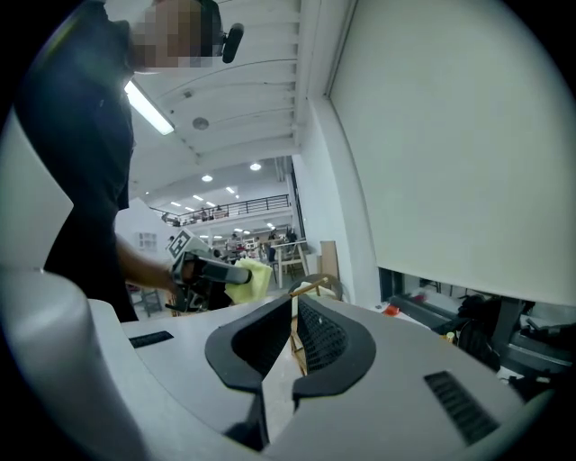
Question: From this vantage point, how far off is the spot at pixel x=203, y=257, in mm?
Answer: 212 mm

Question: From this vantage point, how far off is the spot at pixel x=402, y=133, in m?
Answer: 0.497 m

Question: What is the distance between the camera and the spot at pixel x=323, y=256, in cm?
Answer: 180.9 cm

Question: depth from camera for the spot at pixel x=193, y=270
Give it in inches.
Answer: 8.1 in

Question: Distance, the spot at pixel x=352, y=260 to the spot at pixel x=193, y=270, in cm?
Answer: 101.6 cm

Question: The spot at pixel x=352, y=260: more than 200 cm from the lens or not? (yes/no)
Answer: no

